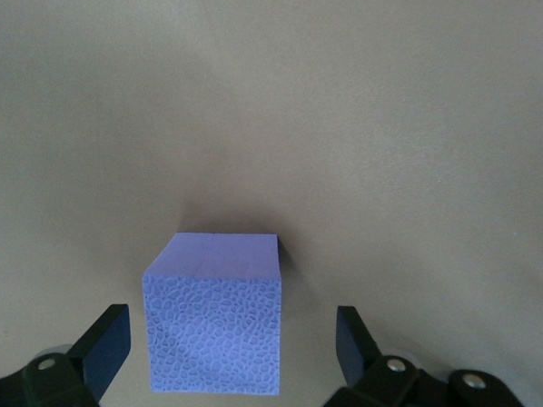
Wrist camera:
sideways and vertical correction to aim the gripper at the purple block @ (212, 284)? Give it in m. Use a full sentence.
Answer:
Depth aside, aligning with the purple block needs a move of 0.007 meters to the left and 0.027 meters up.
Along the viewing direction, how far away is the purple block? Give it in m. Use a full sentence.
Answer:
In this image, the depth of the purple block is roughly 0.141 meters.
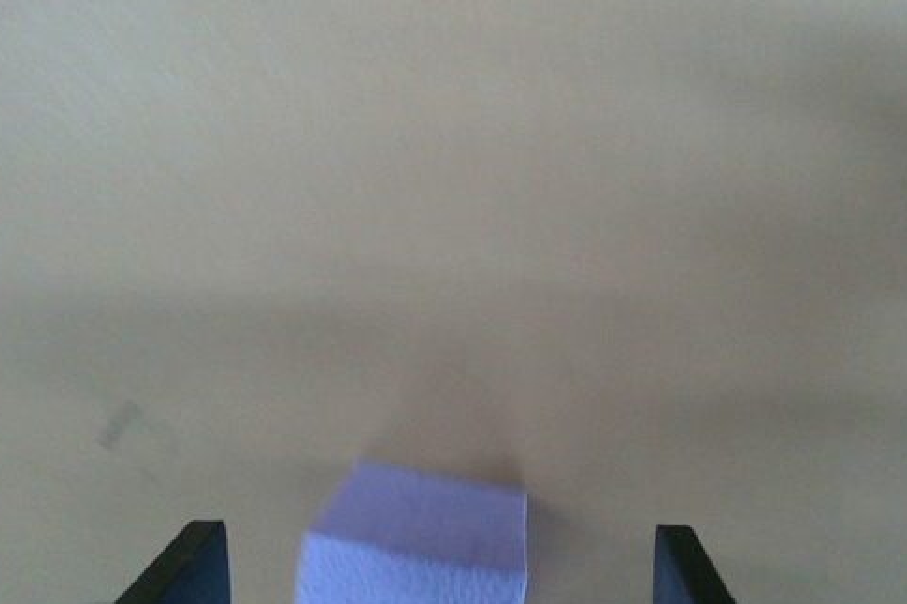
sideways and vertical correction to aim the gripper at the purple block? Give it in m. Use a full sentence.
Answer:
Depth aside, aligning with the purple block needs a move of 0.008 meters to the left and 0.010 meters down.
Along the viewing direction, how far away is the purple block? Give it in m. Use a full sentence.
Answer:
In this image, the depth of the purple block is roughly 0.180 meters.
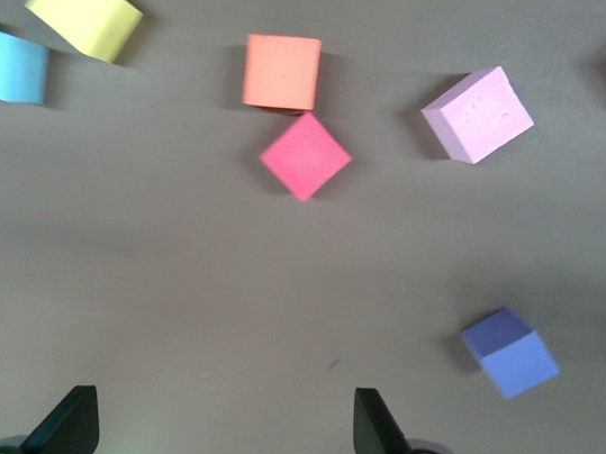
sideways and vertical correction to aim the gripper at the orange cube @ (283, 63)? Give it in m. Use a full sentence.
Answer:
Depth aside, aligning with the orange cube @ (283, 63) needs a move of 0.037 meters to the right and 0.206 meters up.
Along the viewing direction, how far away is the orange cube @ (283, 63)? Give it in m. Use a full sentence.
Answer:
In this image, the depth of the orange cube @ (283, 63) is roughly 0.387 meters.
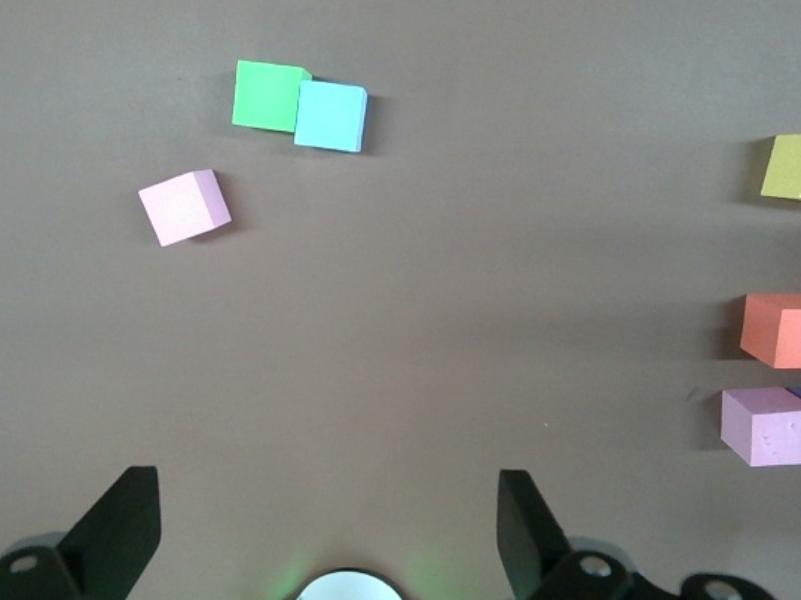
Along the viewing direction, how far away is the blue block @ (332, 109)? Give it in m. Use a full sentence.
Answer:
In this image, the depth of the blue block @ (332, 109) is roughly 0.538 meters.
